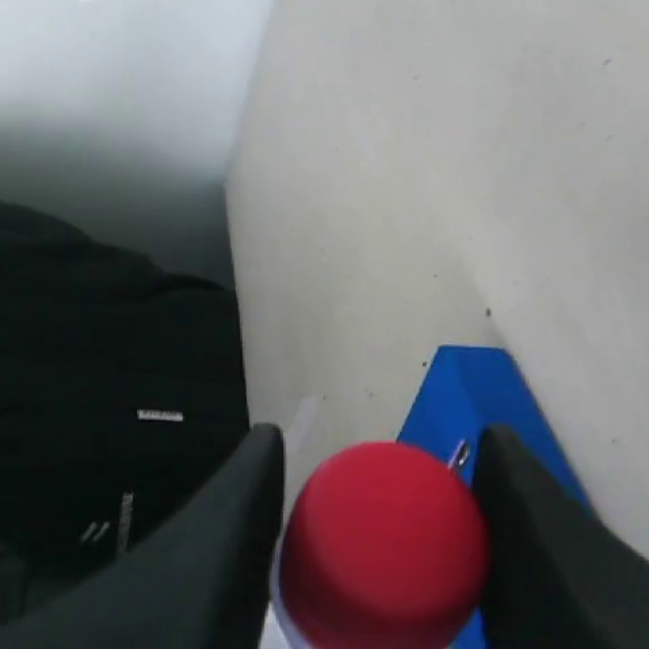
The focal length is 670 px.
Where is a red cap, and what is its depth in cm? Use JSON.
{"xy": [385, 554], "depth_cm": 9.2}
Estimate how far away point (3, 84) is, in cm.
60.0
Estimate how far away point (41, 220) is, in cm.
51.3
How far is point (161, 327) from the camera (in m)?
0.498
